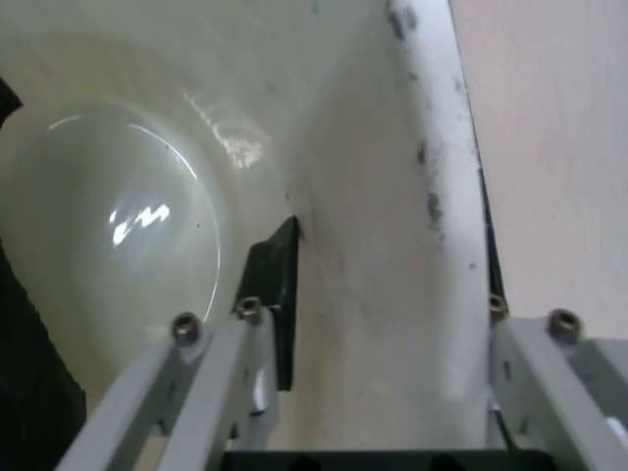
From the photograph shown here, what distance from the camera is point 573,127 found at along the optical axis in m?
0.276

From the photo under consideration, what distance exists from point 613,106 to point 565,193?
66mm

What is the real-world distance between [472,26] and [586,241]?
0.195 m

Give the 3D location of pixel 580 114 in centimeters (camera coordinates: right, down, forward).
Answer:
(23.2, -7.9, 26.9)

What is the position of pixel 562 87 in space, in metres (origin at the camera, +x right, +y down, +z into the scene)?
(0.222, -0.099, 0.276)

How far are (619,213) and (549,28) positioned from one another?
0.132m

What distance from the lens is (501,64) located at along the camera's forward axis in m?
0.316

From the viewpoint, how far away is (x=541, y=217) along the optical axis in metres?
0.322

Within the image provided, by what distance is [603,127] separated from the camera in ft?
0.843

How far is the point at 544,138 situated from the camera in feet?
0.985

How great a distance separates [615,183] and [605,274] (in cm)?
6.4

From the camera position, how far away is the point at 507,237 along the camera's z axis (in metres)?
0.362

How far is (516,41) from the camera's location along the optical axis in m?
0.299

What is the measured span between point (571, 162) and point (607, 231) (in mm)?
53

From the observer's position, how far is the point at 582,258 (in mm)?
296

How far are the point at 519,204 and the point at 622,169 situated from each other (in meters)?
0.090

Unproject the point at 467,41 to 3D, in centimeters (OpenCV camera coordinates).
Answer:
(17.1, -16.0, 34.2)

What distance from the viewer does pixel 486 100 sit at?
1.122 feet
